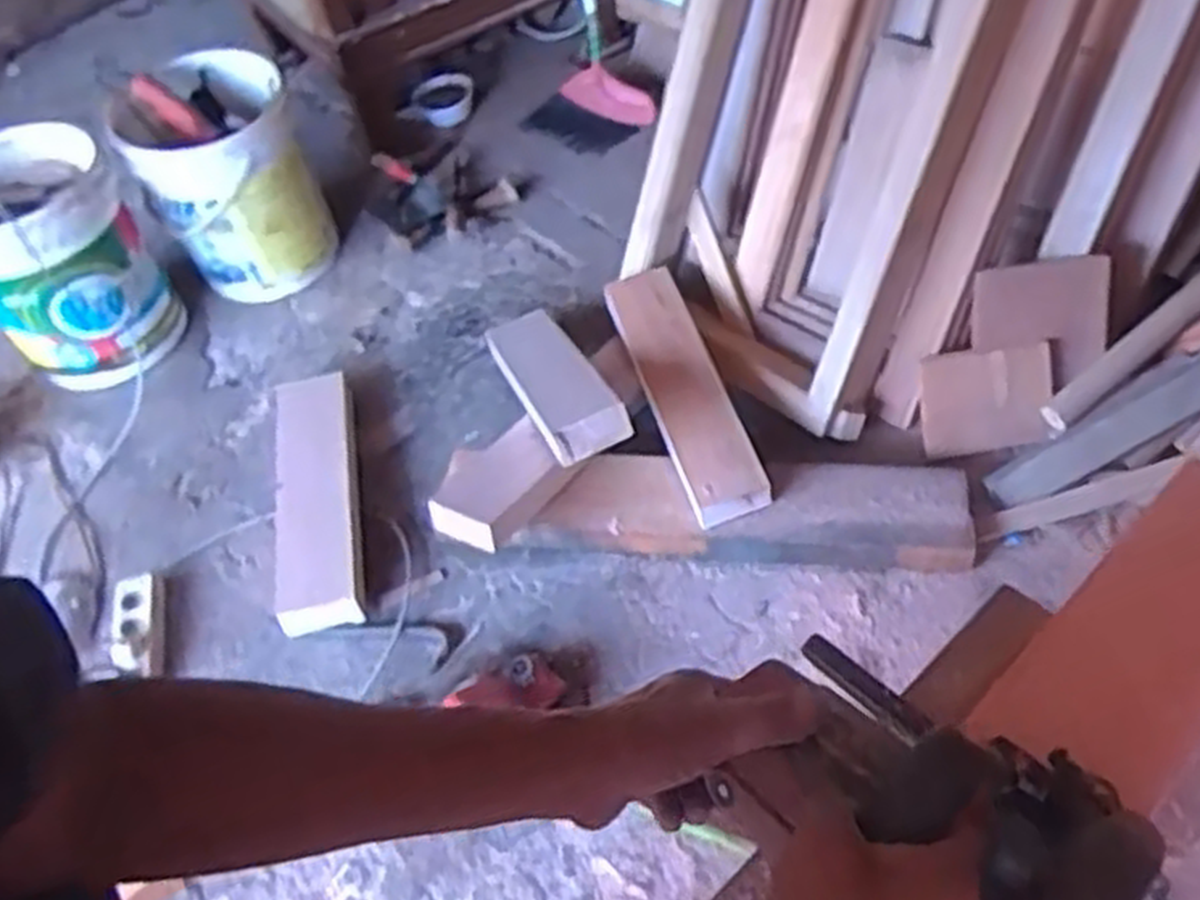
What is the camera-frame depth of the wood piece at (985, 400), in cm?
166.0
